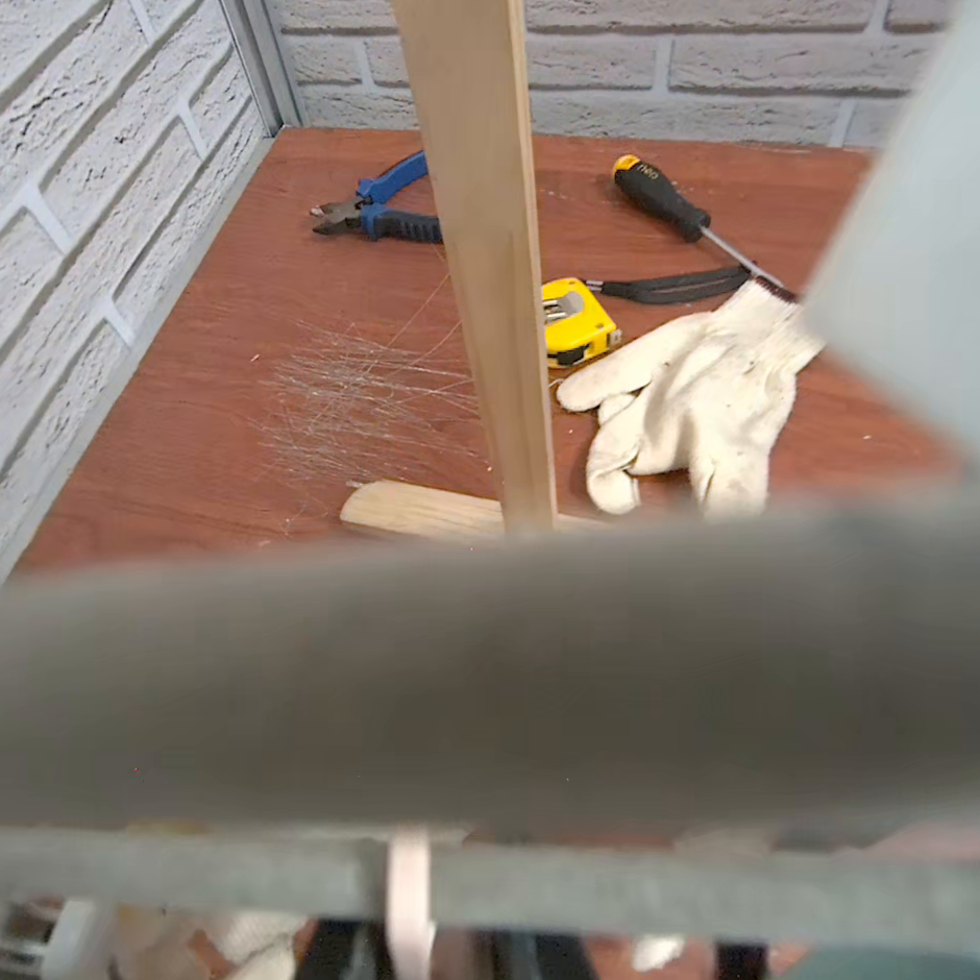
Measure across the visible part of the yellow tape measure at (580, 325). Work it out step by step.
Physical size ≈ 5.5 cm
Opposite edges: (571, 279), (588, 363)
Size in the image = √((588 - 571)² + (363 - 279)²) = 86 px
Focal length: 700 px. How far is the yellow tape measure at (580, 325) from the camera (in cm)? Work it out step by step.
Distance = focal length · physical size / size in the image = 700 · 5.5 / 86 = 44.8 cm
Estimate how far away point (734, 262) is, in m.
0.485
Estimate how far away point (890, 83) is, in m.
0.534
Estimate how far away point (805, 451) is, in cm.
40.2
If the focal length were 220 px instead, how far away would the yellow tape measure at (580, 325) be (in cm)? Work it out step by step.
Distance = focal length · physical size / size in the image = 220 · 5.5 / 86 = 14.1 cm
